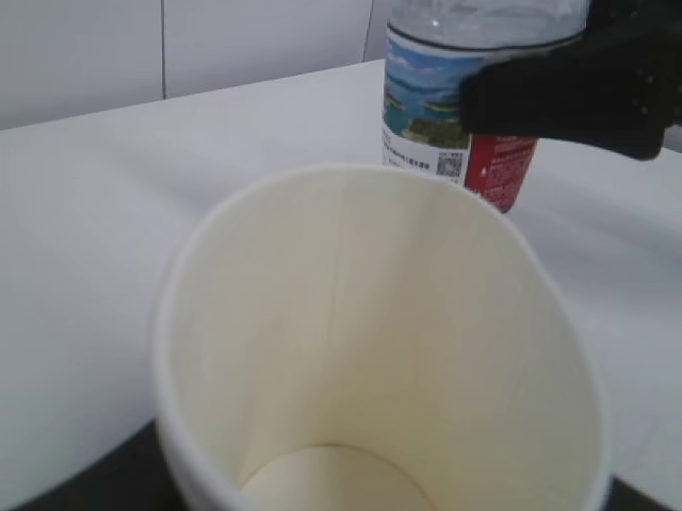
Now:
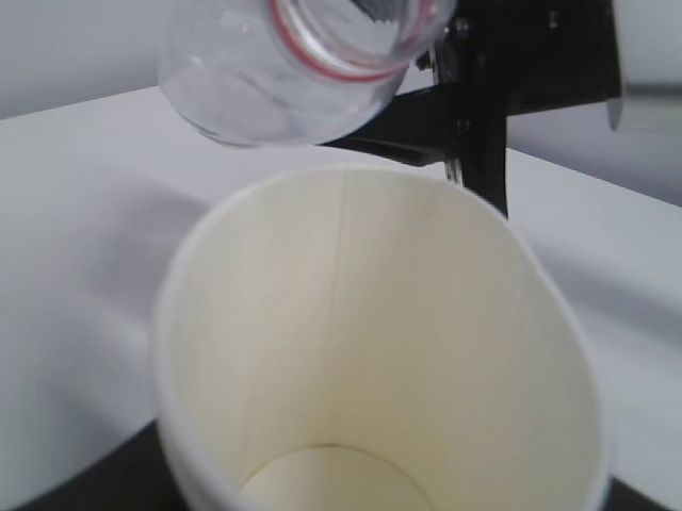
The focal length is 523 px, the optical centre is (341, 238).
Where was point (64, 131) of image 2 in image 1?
[253, 104]
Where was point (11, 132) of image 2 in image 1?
[211, 103]
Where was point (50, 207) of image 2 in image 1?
[253, 165]
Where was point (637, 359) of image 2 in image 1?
out of view
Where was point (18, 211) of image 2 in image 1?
[229, 167]
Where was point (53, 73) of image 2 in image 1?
[242, 54]
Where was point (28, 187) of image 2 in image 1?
[233, 149]
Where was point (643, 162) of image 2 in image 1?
out of view
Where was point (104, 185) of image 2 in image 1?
[292, 151]
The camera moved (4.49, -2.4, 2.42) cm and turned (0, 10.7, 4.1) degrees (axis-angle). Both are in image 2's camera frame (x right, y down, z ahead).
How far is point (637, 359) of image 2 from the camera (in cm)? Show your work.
Same point in image 1: out of view, so can't triangulate
Depth ≈ 31.0 cm
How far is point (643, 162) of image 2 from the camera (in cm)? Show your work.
Same point in image 1: out of view, so can't triangulate
Depth ≈ 57.7 cm
